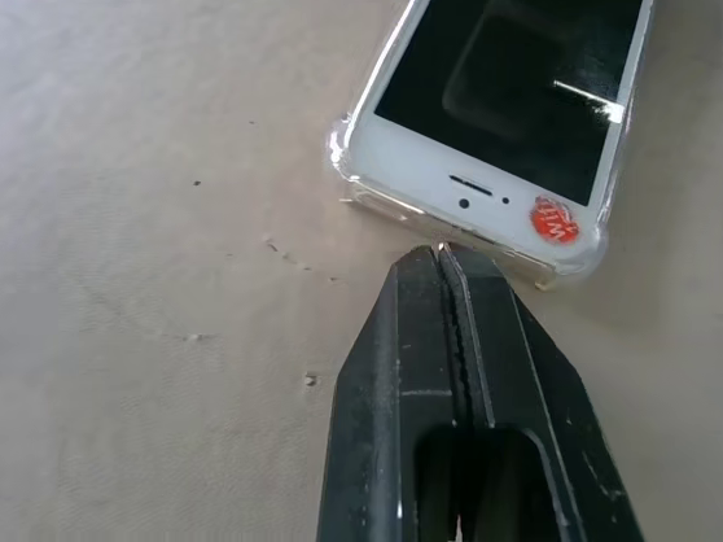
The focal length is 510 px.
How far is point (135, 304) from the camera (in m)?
0.095
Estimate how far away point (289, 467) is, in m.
0.088
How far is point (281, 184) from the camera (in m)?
0.109
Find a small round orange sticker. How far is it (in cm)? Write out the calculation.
Pixel: (557, 222)
Edge pixels: (530, 212), (578, 234)
Apparent size = √((578 - 530)² + (234 - 212)²) = 53 px
True size ≈ 1.1 cm
Depth = focal length · true size / apparent size = 510 · 1.1 / 53 = 10.6 cm
